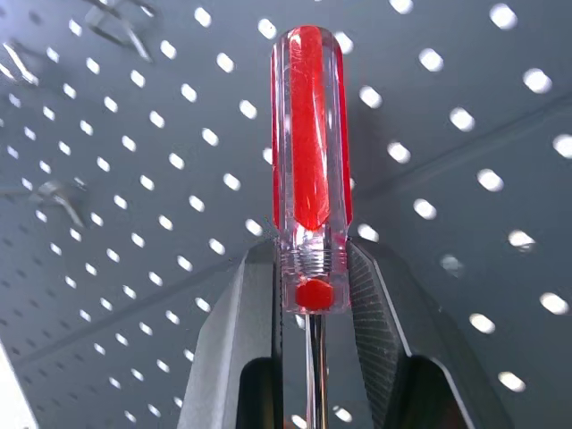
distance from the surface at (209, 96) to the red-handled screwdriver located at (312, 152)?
They're about 8.4 cm apart.
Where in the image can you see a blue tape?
This image doesn't seem to have a blue tape in it.
